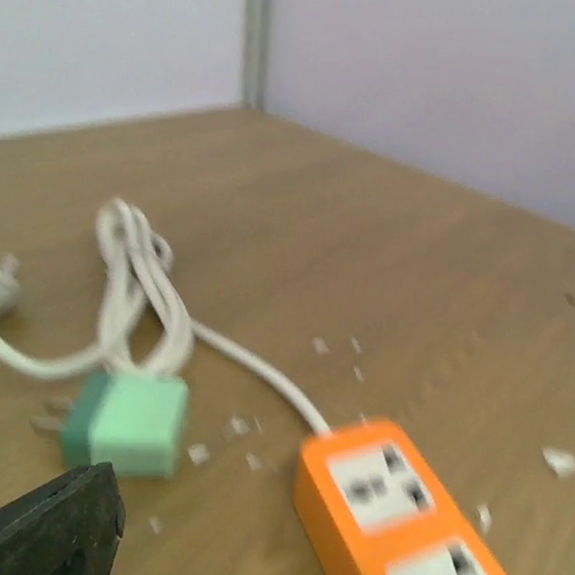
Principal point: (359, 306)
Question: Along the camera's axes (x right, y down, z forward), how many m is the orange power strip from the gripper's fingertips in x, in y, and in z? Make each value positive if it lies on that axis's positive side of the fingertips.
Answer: 0.015, 0.055, 0.089

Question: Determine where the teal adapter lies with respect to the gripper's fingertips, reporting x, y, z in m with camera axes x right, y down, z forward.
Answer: -0.099, 0.015, 0.126

